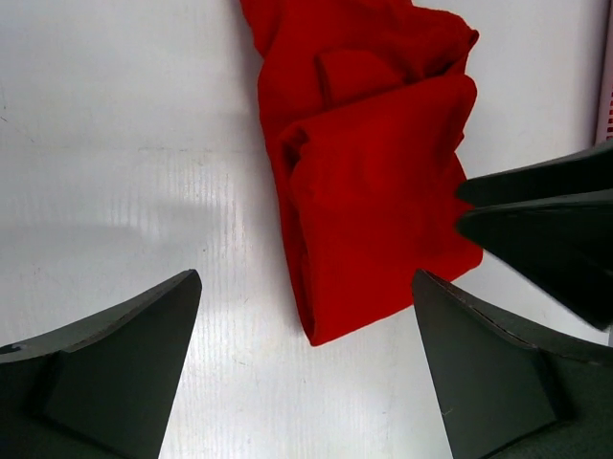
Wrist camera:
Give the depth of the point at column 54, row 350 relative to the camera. Depth: 73mm.
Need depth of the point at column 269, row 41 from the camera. The camera is 198mm from the point at column 269, row 41.
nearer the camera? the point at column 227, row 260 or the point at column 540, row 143 Closer: the point at column 227, row 260
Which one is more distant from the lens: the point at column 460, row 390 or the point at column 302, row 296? I think the point at column 302, row 296.
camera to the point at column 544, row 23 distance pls It's about 378mm away.
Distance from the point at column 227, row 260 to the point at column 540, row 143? Estimated: 376mm.
